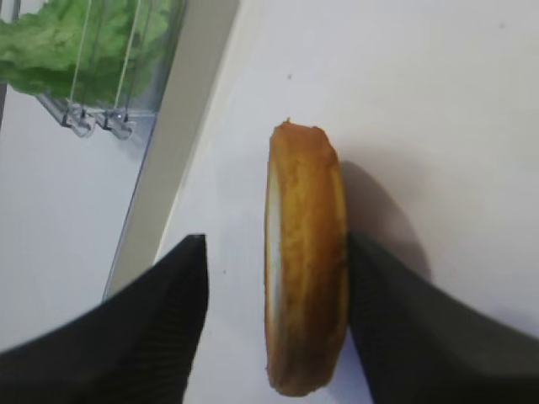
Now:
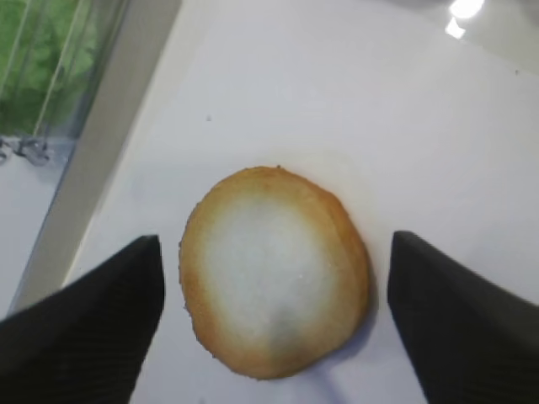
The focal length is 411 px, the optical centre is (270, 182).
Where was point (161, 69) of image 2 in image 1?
[237, 26]
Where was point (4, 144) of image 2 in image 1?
[87, 114]
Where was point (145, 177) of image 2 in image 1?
[225, 146]
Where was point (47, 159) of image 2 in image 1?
[130, 132]
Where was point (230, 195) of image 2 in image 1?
moved
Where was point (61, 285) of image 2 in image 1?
[152, 263]
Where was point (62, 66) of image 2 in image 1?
[137, 30]
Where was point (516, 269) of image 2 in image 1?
out of view
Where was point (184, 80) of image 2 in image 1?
[262, 34]
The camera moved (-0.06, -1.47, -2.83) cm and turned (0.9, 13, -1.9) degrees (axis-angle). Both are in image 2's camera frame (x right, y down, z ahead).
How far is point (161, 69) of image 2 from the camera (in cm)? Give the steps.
Match in image 1: (237, 26)
Lens distortion: small
Without the rotation = (237, 26) rotated by (-0.9, -13, 1.9) degrees = (146, 24)
Shift in y = 24 - 69 = -45 px
Pixels from centre = 24 - 182 = -158 px
Depth = (focal length · move down - pixels from centre · move ahead) / shift = (411 · (-1.47) - (-158) · (-2.83)) / (-45) = (-604.17 - 447.14) / (-45) = -1051.31 / (-45) = 23.4 cm
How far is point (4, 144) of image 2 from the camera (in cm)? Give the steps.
Match in image 1: (87, 114)
Lens distortion: small
Without the rotation = (87, 114) rotated by (-0.9, -13, 1.9) degrees = (-36, 103)
Shift in y = 103 - 144 = -41 px
Pixels from centre = 103 - 182 = -79 px
Depth = (focal length · move down - pixels from centre · move ahead) / shift = (411 · (-1.47) - (-79) · (-2.83)) / (-41) = (-604.17 - 223.57) / (-41) = -827.74 / (-41) = 20.2 cm
